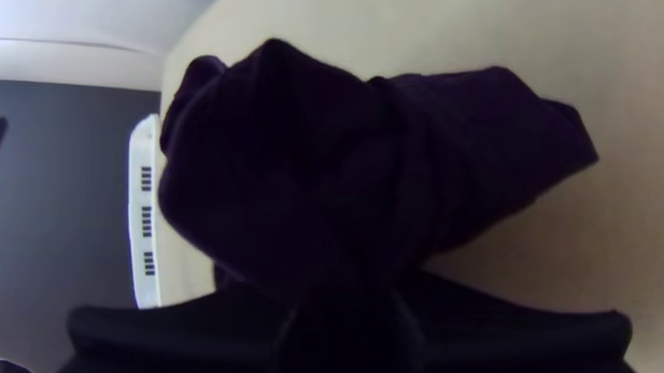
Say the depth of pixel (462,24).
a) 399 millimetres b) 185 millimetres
b)
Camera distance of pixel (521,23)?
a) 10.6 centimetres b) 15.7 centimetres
b)
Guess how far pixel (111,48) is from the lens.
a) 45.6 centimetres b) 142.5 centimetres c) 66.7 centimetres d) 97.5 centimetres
d)
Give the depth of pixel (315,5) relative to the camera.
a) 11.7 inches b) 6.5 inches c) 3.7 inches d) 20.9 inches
a)
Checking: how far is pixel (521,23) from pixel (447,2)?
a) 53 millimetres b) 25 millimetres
a)
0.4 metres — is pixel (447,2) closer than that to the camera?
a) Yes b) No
a)
